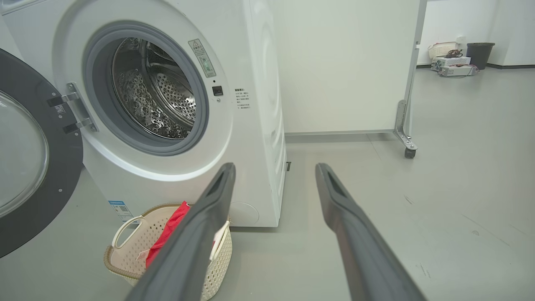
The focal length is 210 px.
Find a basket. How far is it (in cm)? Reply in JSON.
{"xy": [439, 49], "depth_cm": 232.8}
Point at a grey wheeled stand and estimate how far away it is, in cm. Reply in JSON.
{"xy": [411, 147], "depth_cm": 91.3}
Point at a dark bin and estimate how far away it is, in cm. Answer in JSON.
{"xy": [478, 51], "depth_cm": 209.2}
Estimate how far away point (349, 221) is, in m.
0.072
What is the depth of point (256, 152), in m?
0.510
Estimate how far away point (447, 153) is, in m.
0.918
